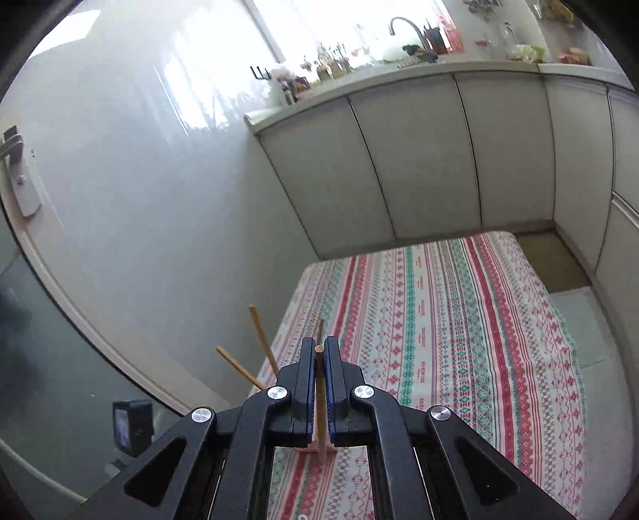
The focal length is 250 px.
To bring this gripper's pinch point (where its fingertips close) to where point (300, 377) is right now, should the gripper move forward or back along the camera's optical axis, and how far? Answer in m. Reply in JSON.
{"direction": "back", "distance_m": 0.038}

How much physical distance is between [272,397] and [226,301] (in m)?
0.65

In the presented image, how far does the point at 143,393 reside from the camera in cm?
31.2

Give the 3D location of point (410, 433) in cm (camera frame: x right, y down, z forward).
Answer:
(2.9, 4.9, 6.5)

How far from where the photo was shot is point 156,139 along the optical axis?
18.35 inches

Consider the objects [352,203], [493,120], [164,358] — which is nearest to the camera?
[164,358]

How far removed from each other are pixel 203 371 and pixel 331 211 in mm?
816

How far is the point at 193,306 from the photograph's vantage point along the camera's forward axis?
570mm

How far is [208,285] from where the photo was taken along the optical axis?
625 millimetres

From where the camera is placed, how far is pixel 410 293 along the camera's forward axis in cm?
50.4

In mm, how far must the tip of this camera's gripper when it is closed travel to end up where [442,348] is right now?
335

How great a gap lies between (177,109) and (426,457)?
34.30 inches

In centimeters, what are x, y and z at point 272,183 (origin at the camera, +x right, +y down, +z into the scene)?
(-20.0, -40.8, 95.5)

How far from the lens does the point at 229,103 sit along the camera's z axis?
722mm

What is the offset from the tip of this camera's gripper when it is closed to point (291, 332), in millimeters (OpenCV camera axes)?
(-68, 80, 424)

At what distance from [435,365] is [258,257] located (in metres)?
0.66

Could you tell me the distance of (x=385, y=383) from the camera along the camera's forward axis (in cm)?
37.5

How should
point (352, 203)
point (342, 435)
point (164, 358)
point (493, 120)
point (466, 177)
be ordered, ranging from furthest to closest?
1. point (352, 203)
2. point (466, 177)
3. point (493, 120)
4. point (164, 358)
5. point (342, 435)

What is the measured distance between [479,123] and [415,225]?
0.52 metres

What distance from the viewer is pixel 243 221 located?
0.78m

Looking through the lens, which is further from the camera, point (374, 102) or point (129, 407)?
point (374, 102)

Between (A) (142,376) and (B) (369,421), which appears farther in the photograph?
(A) (142,376)

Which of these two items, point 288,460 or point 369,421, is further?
point 288,460

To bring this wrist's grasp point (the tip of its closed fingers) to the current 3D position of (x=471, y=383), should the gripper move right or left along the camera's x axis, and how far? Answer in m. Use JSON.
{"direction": "right", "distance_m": 0.228}

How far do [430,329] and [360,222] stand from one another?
727mm

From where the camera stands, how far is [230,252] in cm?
71.3

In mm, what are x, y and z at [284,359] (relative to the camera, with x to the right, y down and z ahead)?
(-77, 165, 499)
